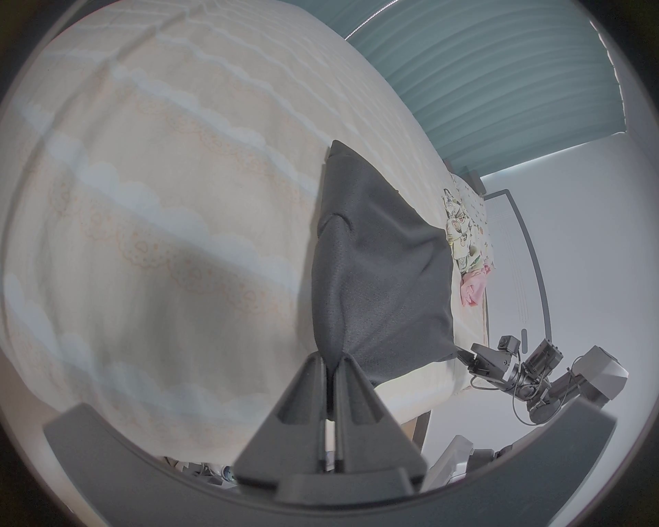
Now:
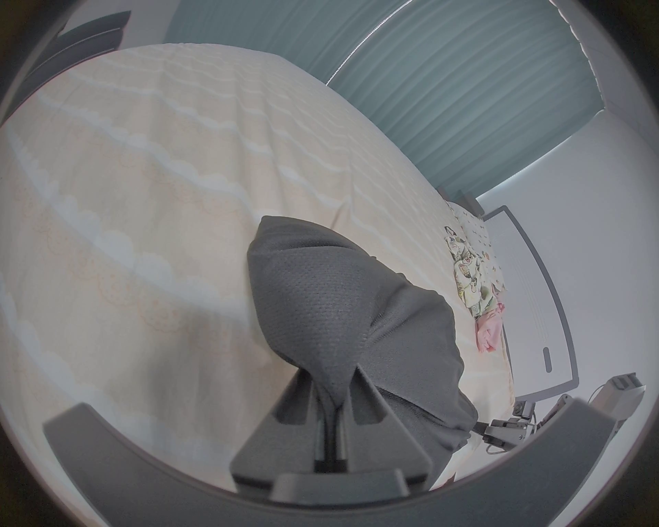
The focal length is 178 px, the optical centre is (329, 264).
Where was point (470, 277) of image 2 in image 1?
[460, 232]
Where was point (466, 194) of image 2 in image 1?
[471, 172]
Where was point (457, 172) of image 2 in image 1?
[464, 147]
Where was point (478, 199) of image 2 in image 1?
[482, 178]
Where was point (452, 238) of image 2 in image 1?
[449, 199]
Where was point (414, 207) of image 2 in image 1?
[416, 159]
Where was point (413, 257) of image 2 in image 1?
[409, 190]
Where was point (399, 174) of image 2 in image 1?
[406, 130]
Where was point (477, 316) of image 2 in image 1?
[463, 272]
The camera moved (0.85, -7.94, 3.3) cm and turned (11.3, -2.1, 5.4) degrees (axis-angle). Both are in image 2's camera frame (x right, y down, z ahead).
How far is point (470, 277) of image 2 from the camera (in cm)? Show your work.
Match in image 1: (460, 232)
Lens distortion: too large to triangulate
Depth ~ 42.8 cm
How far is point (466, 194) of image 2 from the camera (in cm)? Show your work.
Match in image 1: (471, 172)
Lens distortion: too large to triangulate
Depth ~ 149.5 cm
